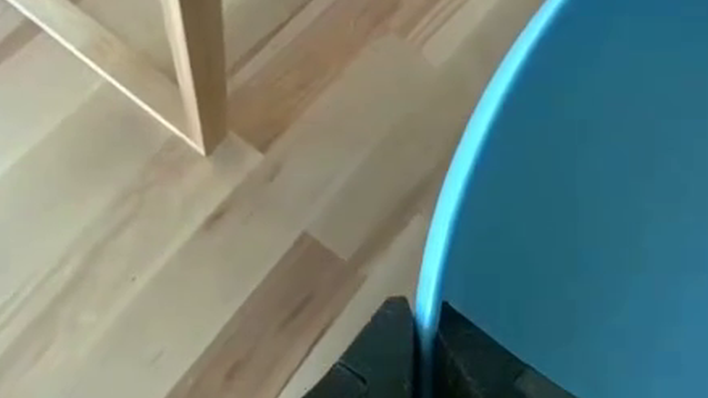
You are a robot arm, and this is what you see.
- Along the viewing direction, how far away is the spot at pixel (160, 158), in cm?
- 28.7cm
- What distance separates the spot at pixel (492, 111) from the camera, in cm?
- 9.8cm
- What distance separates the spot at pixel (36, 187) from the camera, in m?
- 0.271m
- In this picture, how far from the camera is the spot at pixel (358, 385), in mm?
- 67mm
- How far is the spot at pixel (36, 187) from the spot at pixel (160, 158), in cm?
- 6.2cm
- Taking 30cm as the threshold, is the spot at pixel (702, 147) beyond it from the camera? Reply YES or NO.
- NO
